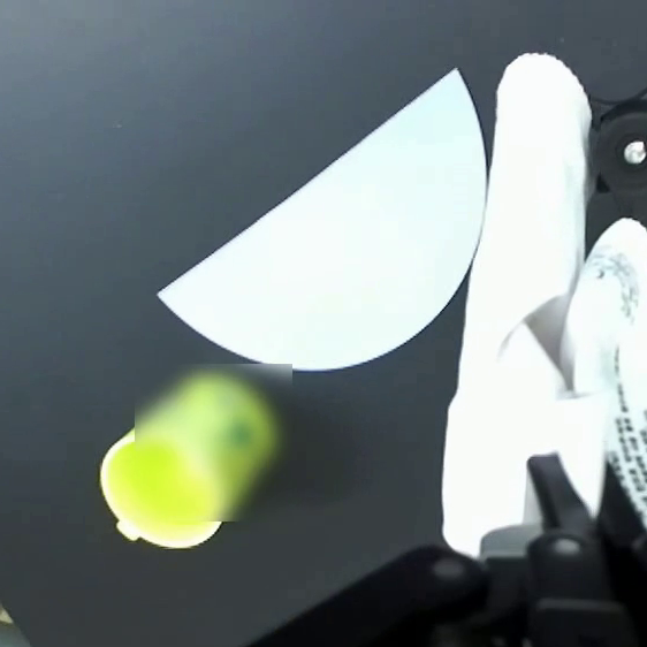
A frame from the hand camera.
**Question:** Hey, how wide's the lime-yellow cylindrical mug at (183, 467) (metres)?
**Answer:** 0.085 metres

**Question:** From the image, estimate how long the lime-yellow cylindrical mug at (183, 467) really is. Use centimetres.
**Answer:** Best guess, 13.6 centimetres.

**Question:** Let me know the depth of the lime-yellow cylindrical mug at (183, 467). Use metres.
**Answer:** That's 0.567 metres.

